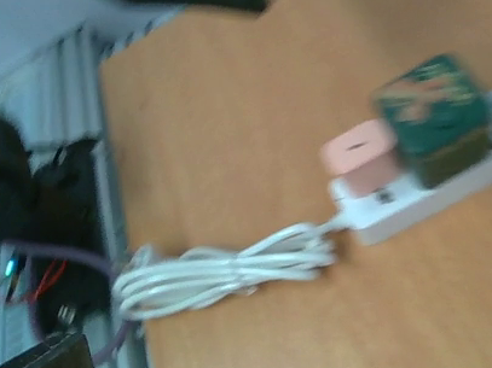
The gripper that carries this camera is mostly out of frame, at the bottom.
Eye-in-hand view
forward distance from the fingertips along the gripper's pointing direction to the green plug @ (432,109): 19.5 centimeters
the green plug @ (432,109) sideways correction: right by 7.5 centimeters
